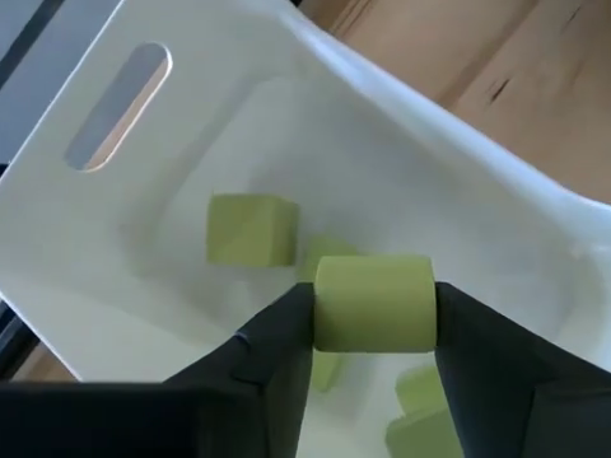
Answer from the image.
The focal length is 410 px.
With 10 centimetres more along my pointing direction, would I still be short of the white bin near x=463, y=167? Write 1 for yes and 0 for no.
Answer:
0
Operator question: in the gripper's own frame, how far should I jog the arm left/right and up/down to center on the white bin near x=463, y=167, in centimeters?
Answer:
right: 4.2 centimetres, up: 2.2 centimetres
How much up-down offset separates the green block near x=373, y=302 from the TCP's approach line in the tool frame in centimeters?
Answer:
up: 0.9 centimetres
